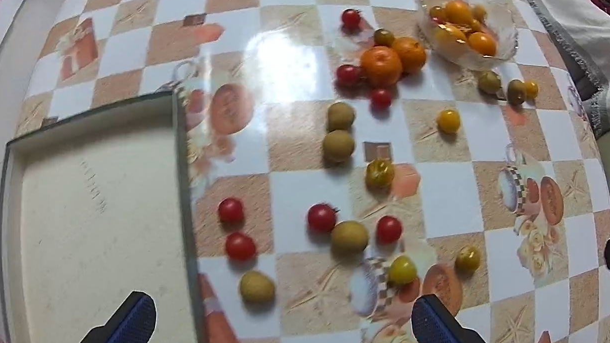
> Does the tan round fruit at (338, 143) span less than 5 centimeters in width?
Yes
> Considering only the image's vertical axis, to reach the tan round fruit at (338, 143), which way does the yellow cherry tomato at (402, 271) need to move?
Up
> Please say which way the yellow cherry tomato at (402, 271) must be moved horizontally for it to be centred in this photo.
Left
